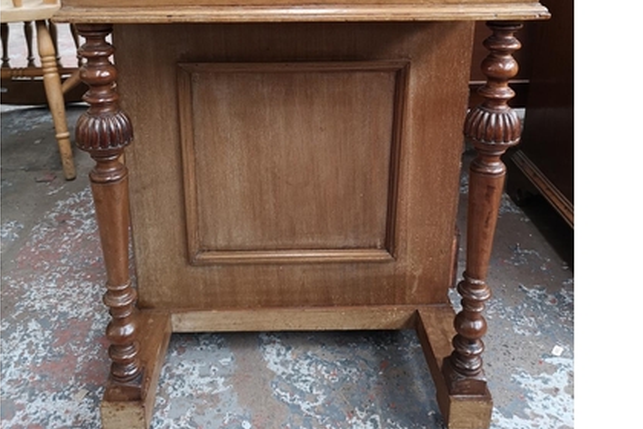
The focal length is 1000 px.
**Question:** What's the difference between how far the desk base plinth near <291, 320> is and how far the wooden table leg near <115, 242> is from the camera? Use m.
**Answer:** 0.20 meters.

**Question:** How far into the scene is the mahogany davenport desk near <294, 109>, counting from the camera? Use m.
**Answer:** 1.37 meters.

**Question:** Measure the wooden table leg near <115, 242> to the spot at pixel <377, 233>, straight line. Use m.
**Answer:** 0.39 meters.

**Question:** distance from camera to the spot at pixel <377, 233>? Use m.
**Answer:** 1.44 meters.

**Question:** is the spot at pixel <189, 339> further away than 3.7 meters from cam
**Answer:** No.

**Question:** Report the depth value at the spot at pixel <437, 101>. Use m.
**Answer:** 1.35 meters.

